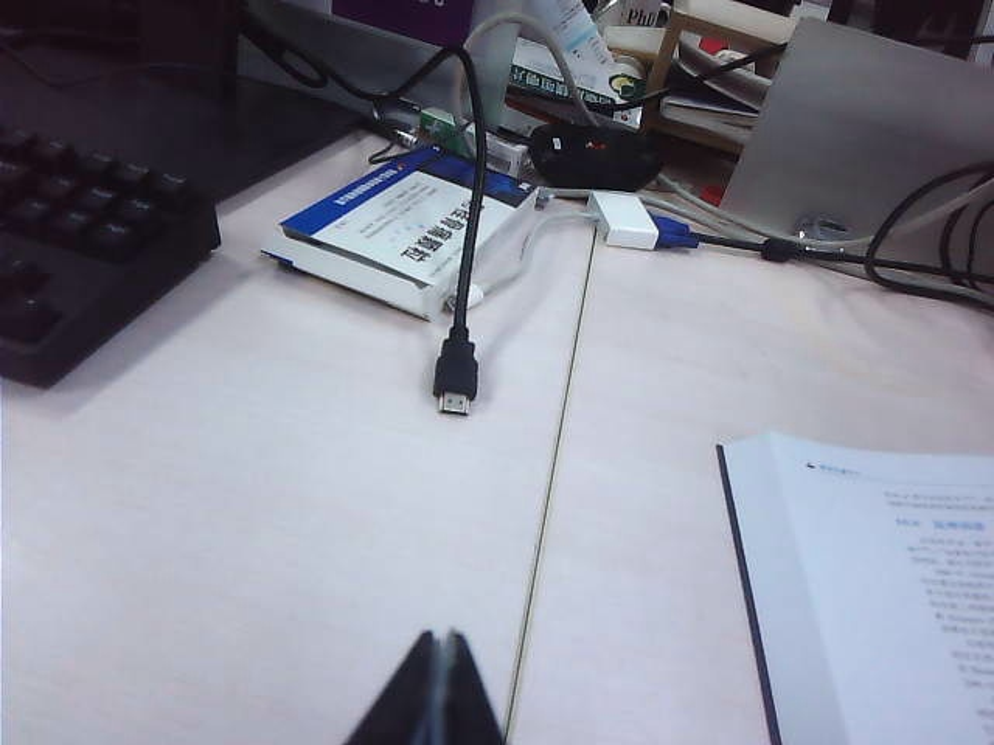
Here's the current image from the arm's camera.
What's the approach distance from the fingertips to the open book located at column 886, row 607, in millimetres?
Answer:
137 millimetres
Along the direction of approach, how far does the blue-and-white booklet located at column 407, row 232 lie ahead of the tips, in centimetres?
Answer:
33.7 centimetres
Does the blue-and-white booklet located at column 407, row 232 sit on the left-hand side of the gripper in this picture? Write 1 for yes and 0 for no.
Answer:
1
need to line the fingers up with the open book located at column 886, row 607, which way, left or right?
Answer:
right
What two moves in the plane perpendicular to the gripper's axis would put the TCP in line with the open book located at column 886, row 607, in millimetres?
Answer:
right by 156 millimetres, down by 137 millimetres
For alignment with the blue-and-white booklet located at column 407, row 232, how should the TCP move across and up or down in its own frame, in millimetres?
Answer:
left by 54 millimetres, down by 48 millimetres
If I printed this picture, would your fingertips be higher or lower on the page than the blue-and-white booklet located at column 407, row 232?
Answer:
lower
